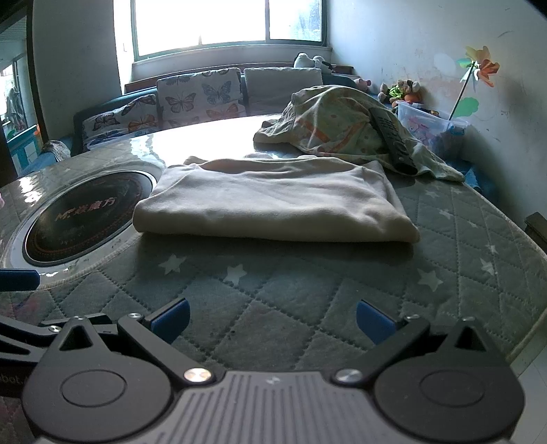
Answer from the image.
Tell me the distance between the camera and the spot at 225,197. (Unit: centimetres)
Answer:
25.8 centimeters.
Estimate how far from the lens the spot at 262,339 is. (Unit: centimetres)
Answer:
15.7 centimeters.
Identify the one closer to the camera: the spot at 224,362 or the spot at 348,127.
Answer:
The spot at 224,362.
